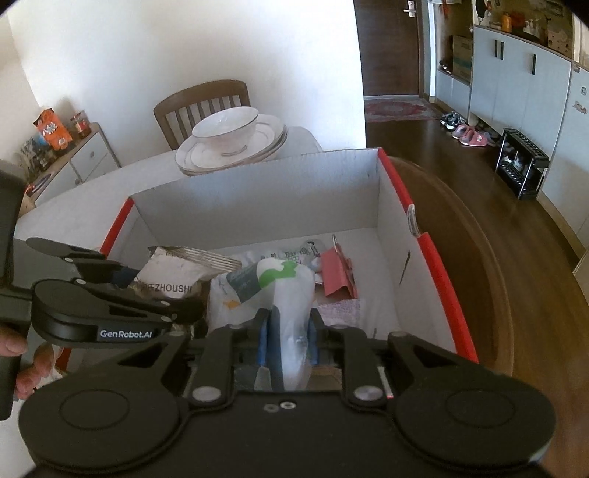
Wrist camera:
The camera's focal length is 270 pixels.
The depth of the point at column 461, row 156 is 64.2 inches.
Relative to the camera, the point at column 345, row 135 sits at a depth of 48.5 inches.
A string stretched from the point at column 461, row 156 to the point at column 345, row 135 would measure 42.1 inches.
The depth of the point at column 102, row 100 is 37.6 inches.
From the lens, the point at column 270, row 227 is about 12.4 inches away.
The estimated depth of the point at column 118, row 107 from the camera is 39.6 inches.
Comparing the point at column 404, row 293 with the point at column 462, row 97, the object at greater depth is the point at column 462, row 97.
